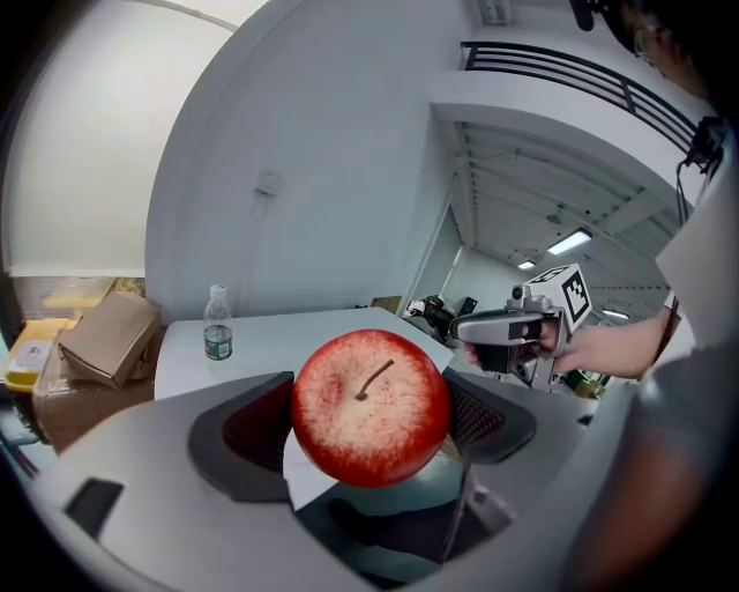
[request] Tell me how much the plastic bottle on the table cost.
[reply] The photo doesn't show what the bottle cost, so I can't tell.
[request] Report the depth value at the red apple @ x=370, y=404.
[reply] 0.06 m.
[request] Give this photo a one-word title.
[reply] Grasp
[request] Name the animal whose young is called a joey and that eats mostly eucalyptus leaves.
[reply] The koala
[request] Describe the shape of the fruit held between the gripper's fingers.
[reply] Round, slightly flattened
